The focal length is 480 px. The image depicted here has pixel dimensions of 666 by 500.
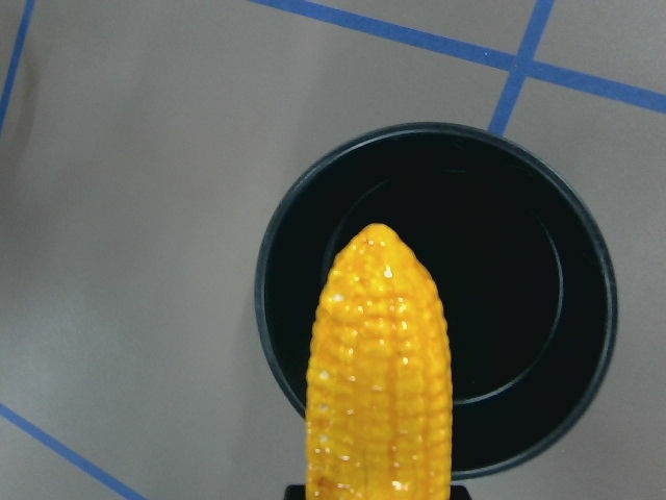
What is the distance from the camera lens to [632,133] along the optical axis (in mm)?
275

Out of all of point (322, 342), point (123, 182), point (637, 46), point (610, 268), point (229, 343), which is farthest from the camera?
point (123, 182)

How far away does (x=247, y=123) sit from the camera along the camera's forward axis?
1.150 ft

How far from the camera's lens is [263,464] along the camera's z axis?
0.354 metres

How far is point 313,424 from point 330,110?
0.239 metres

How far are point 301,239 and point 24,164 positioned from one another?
0.293m

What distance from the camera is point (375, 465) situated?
13.4cm

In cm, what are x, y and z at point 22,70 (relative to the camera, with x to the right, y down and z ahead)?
(-26.8, -15.5, 41.6)

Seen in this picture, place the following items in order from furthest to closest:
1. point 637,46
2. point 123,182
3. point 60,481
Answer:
point 60,481, point 123,182, point 637,46

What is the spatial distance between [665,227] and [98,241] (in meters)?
0.400

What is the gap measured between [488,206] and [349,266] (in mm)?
174

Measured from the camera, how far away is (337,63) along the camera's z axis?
32.8 cm

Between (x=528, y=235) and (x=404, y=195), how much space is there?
0.078 meters

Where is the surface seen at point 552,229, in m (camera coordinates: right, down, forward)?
(0.125, -0.011, 0.274)

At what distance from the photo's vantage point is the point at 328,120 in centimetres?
33.1

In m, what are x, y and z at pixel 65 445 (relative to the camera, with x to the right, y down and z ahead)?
(-0.229, 0.168, 0.414)

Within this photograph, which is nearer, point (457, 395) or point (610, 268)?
point (610, 268)

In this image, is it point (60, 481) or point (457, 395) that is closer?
point (457, 395)

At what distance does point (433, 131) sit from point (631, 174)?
0.454 feet

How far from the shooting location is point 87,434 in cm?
40.6

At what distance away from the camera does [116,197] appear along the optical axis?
0.389 meters

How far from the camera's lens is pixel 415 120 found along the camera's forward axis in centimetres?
31.3

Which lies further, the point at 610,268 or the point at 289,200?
the point at 289,200
